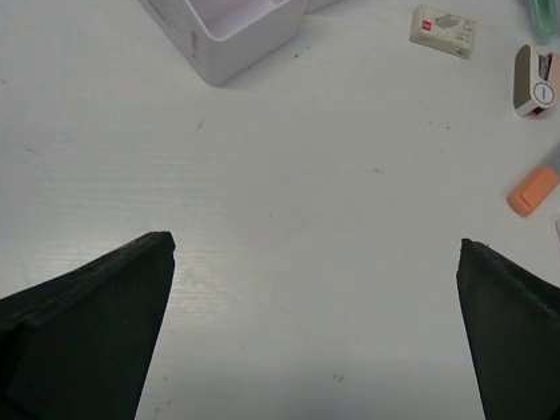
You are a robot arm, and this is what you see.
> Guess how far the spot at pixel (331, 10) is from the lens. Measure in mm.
I'd estimate 443 mm.
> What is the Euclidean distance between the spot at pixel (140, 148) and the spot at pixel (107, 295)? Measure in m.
Somewhere around 0.29 m.
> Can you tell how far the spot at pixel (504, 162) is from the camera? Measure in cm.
It's about 43 cm away.
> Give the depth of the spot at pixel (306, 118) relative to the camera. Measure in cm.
Looks like 42 cm.
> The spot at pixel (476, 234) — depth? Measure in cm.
That's 41 cm.
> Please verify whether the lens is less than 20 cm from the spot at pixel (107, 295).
Yes
